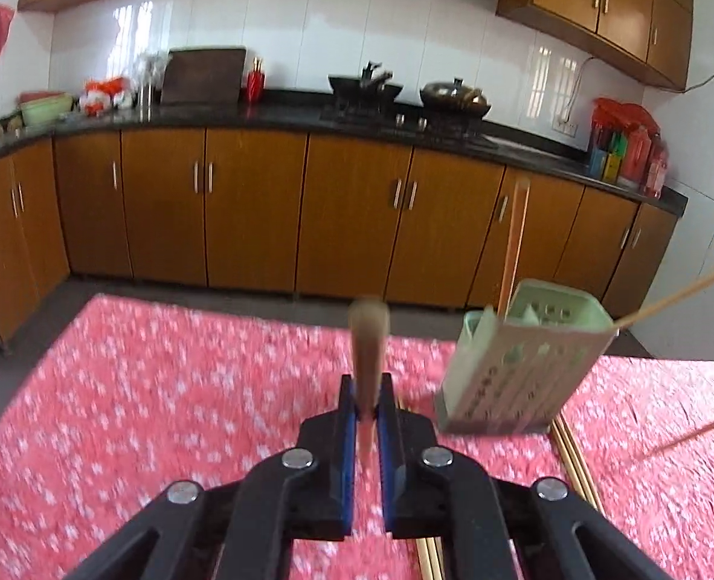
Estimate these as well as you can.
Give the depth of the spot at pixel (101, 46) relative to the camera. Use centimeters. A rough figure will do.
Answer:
Roughly 130 centimeters from the viewpoint.
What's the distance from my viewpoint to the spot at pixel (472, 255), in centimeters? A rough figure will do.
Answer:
I'd estimate 145 centimeters.
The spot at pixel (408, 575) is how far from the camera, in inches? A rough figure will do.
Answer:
The spot at pixel (408, 575) sits about 8 inches away.
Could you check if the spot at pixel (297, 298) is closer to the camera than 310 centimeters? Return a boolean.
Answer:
True
